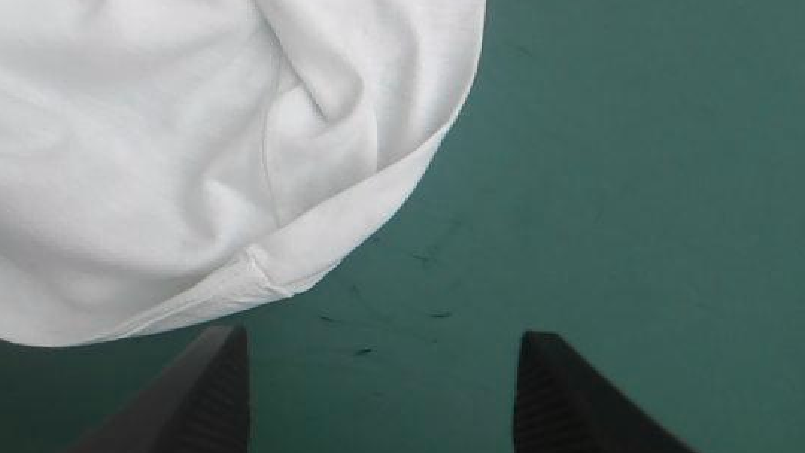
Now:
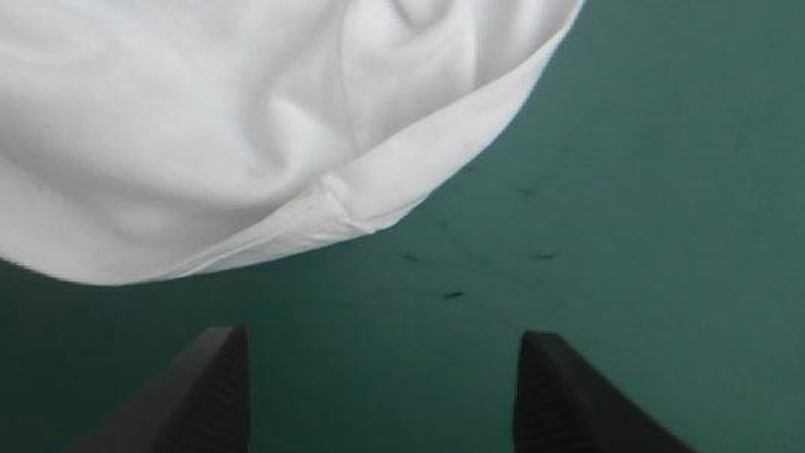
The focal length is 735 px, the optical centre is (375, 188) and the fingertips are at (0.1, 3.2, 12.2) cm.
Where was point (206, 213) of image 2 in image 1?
[144, 282]
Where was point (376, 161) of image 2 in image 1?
[292, 233]
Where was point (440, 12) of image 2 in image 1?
[348, 108]
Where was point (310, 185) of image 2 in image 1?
[237, 255]
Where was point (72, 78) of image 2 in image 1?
[33, 164]
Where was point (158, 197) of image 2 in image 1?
[103, 268]
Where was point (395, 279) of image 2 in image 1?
[311, 338]
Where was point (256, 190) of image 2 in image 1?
[189, 259]
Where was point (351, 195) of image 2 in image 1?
[271, 263]
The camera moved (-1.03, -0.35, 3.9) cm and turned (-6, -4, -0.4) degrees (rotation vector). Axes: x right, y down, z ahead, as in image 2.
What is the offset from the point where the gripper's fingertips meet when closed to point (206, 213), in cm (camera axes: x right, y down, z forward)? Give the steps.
Same point in image 1: (144, 282)
Lens distortion: small, but the point shifts too little to triangulate reliably
Estimated depth: about 21.5 cm
Right of the camera = (x - centre x) * depth / focal length = (206 - 375) * 21.5 / 735 = -4.9 cm
Down from the camera = (y - centre y) * depth / focal length = (213 - 188) * 21.5 / 735 = 0.7 cm
From the fingertips = (right, down, depth) - fingertips = (-4.9, 0.7, 21.5) - (0.1, 3.2, 12.2) = (-5.0, -2.5, 9.3) cm
If I closed now, would that point be between the fingertips? no
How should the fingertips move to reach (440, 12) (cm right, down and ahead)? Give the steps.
Same point in image 1: (348, 108)
Lens distortion: small
Corrected for the turn = (348, 108) rotated by (6, 4, 0.4) degrees = (400, 29)
Shift in x = 400 - 440 = -40 px
Pixels from centre = 400 - 375 = 25 px
Depth = (focal length * move right - pixels from centre * move ahead) / shift = (735 * (-1.03) - 25 * 3.9) / (-40) = (-757.05 - 97.5) / (-40) = -854.55 / (-40) = 21.4 cm
Right of the camera = (x - centre x) * depth / focal length = (440 - 375) * 21.4 / 735 = 1.9 cm
Down from the camera = (y - centre y) * depth / focal length = (12 - 188) * 21.4 / 735 = -5.1 cm
From the fingertips = (right, down, depth) - fingertips = (1.9, -5.1, 21.4) - (0.1, 3.2, 12.2) = (1.8, -8.3, 9.2) cm
If I closed now, would that point be between the fingertips? no
